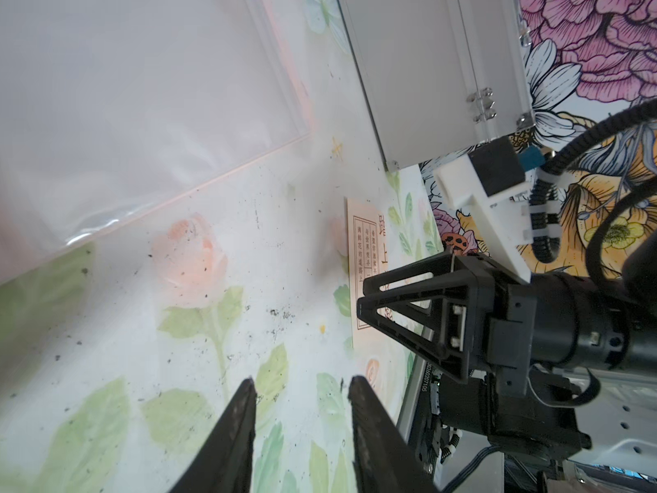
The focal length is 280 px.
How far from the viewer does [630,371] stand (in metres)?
0.193

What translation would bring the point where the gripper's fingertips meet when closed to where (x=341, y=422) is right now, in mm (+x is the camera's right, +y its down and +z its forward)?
(18, 95, 150)

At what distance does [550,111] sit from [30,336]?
2.013ft

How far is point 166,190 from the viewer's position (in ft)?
0.473

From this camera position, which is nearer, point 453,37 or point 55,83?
point 55,83

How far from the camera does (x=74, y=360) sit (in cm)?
10.7

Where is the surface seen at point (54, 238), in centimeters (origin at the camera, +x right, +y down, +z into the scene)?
(-11.4, -0.3, 10.5)

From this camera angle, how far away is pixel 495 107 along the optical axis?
307 mm

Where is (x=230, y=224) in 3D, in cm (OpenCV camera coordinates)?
(-6.4, -1.4, 17.6)

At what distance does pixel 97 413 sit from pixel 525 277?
246 millimetres

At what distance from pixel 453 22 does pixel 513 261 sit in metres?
0.251

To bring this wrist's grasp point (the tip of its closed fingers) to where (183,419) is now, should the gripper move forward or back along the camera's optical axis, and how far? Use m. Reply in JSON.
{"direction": "forward", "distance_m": 0.044}

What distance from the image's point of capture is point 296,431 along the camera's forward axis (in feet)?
0.665

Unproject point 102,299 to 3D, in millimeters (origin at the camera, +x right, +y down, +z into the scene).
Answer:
(-102, 22, 117)

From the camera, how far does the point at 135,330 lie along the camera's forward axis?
126 millimetres

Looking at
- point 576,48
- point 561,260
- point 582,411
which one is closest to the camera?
point 582,411

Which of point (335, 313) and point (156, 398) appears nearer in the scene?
point (156, 398)

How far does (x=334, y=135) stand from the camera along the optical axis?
29.0 cm

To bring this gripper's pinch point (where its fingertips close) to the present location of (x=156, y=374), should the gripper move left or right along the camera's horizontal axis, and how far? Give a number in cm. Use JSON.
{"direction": "left", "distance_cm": 7.8}

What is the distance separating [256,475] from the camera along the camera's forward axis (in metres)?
0.172

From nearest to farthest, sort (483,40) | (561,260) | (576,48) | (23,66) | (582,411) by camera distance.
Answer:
(23,66)
(483,40)
(582,411)
(576,48)
(561,260)

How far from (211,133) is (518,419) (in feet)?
1.342

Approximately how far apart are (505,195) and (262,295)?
0.579 feet

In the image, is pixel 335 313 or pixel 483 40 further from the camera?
pixel 483 40

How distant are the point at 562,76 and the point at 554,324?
40.5 centimetres

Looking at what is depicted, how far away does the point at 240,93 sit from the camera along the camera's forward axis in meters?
0.194

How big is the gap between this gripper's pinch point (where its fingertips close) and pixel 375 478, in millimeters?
33
